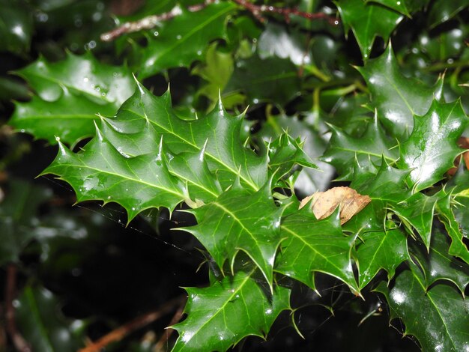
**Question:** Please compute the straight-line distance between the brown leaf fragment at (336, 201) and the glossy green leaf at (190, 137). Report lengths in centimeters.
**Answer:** 6.2 cm

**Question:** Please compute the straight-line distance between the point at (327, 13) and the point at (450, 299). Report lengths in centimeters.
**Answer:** 17.5 cm

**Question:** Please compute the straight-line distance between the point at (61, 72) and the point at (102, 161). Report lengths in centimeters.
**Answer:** 14.1 cm

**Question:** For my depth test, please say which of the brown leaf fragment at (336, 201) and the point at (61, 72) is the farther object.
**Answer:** The point at (61, 72)

